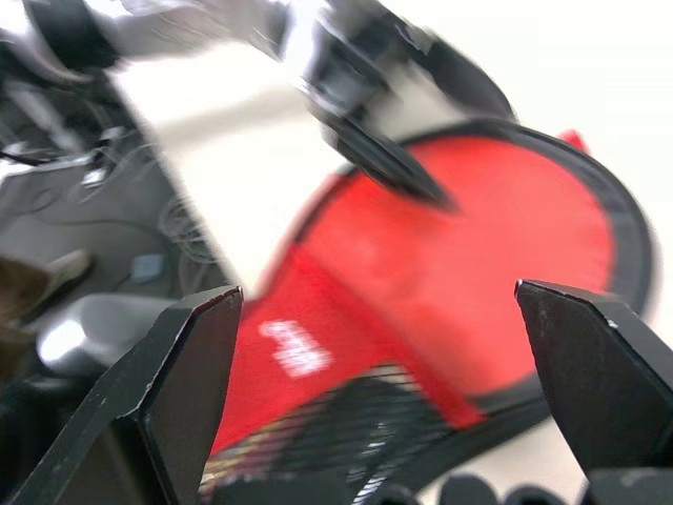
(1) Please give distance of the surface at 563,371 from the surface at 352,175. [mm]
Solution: about 193 mm
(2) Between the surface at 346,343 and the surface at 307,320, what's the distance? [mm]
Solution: about 24 mm
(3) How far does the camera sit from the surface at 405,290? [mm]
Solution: about 219 mm
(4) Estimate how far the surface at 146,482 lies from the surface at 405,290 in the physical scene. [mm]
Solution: about 173 mm
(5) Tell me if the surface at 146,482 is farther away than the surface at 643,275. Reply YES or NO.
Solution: NO
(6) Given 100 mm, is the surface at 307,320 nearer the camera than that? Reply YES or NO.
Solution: NO
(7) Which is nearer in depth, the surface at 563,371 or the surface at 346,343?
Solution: the surface at 563,371
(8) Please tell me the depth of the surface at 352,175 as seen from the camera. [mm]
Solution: about 260 mm
